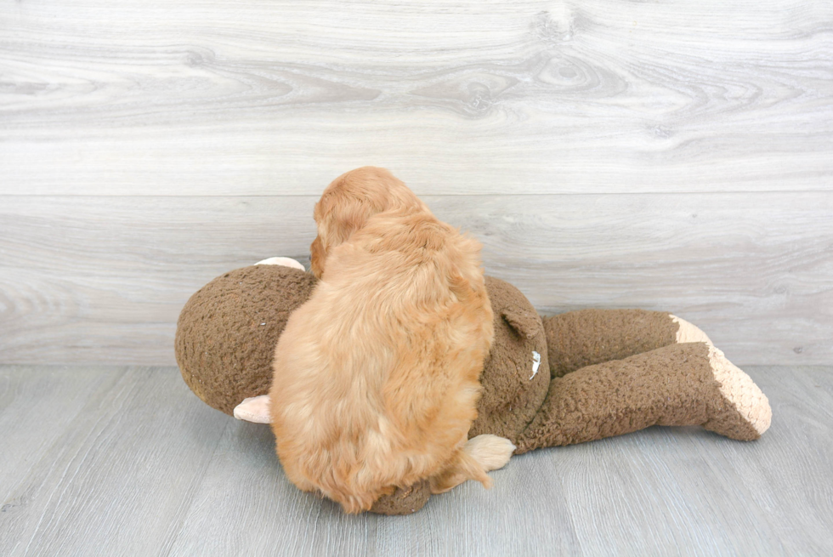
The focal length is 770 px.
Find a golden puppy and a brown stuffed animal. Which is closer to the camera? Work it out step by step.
Golden puppy: pixel (384, 351), depth ≈ 59.5 cm
Brown stuffed animal: pixel (516, 372), depth ≈ 70.7 cm
Depths: 59.5 < 70.7
Closer to the camera: golden puppy
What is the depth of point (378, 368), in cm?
59.5
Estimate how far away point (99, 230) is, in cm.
83.5
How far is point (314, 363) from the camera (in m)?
0.602
